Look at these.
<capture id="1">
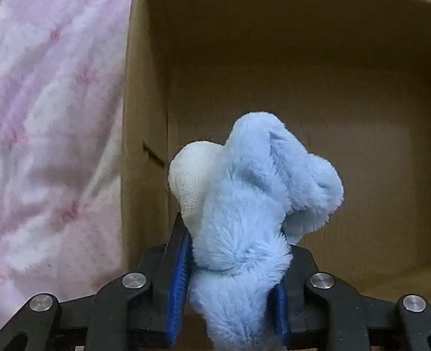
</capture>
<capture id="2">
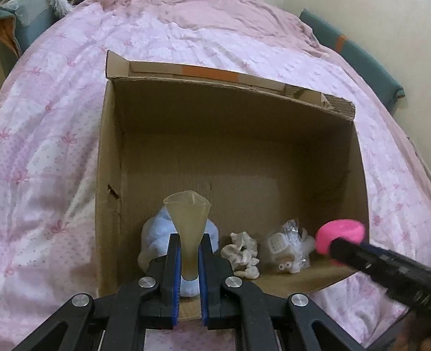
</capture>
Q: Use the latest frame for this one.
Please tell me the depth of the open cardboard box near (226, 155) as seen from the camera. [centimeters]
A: 28.0 centimeters from the camera.
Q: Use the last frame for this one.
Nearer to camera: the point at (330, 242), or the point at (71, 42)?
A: The point at (330, 242) is the nearer one.
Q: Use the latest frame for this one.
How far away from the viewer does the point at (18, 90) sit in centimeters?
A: Close to 21.4 centimeters.
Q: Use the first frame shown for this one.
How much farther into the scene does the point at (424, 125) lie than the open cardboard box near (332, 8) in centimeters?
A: About 7.6 centimeters.
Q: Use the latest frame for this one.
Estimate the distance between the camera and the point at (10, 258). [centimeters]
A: 14.8 centimeters, roughly.
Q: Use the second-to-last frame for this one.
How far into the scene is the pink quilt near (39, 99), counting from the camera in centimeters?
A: Depth: 25.6 centimeters.
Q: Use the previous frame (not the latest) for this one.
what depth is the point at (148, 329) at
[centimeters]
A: Depth: 7.4 centimeters.
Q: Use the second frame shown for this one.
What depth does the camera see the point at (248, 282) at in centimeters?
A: That's 7.9 centimeters.
